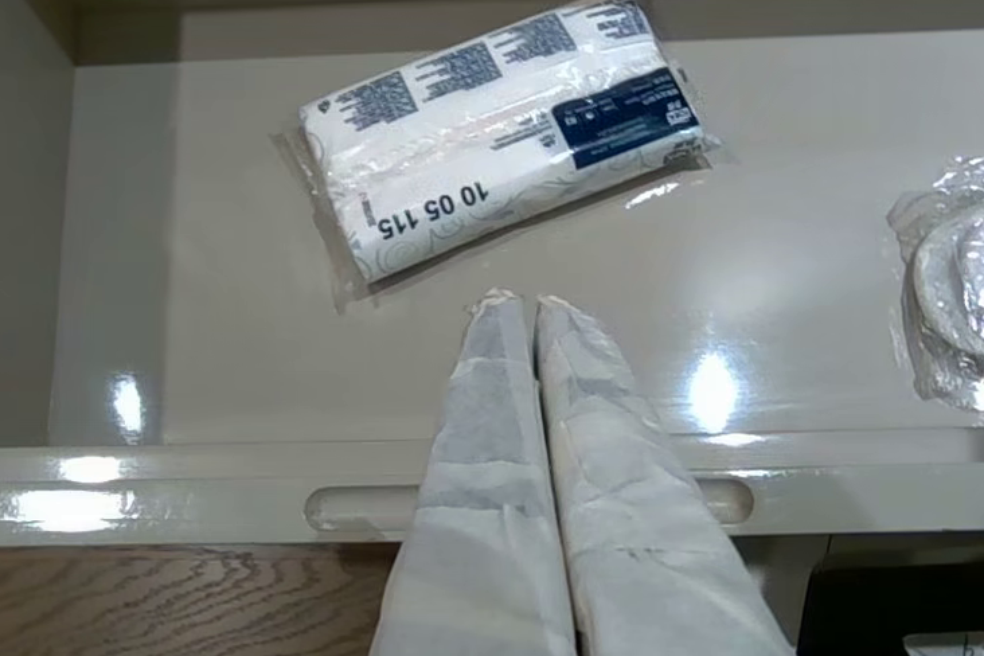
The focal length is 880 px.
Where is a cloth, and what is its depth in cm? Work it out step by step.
Location: (535, 114)
Endpoints: (325, 198), (665, 62)
Span in pixels = √((665 − 325)² + (198 − 62)²) = 366 px
Actual span ≈ 18.7 cm
Distance from the camera = focal length × actual span / span in pixels = 880 × 18.7 / 366 = 45.0 cm
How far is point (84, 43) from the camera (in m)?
0.50
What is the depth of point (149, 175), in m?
0.48
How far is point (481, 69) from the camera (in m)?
0.45
